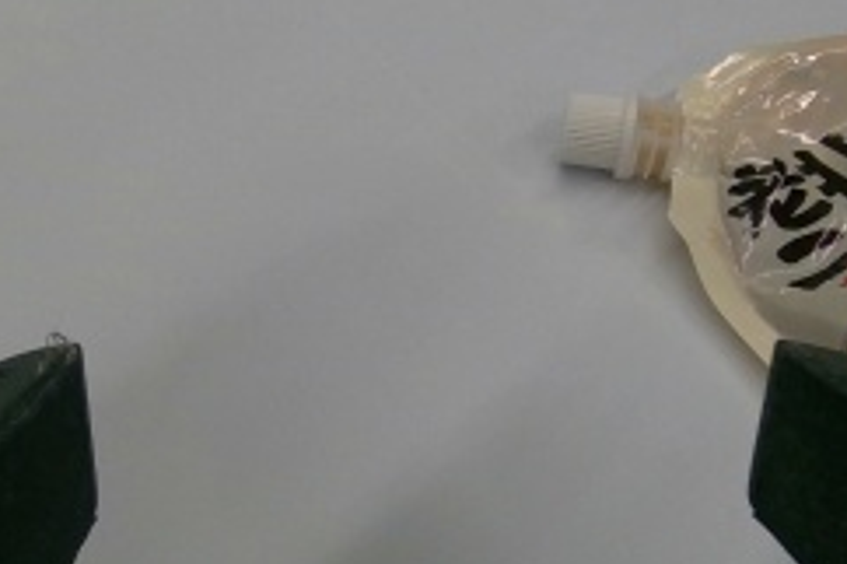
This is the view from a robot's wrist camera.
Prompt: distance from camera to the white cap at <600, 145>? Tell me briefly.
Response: 18.6cm or so.

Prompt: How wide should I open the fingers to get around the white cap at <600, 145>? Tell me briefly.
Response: Looks like 1.6cm.

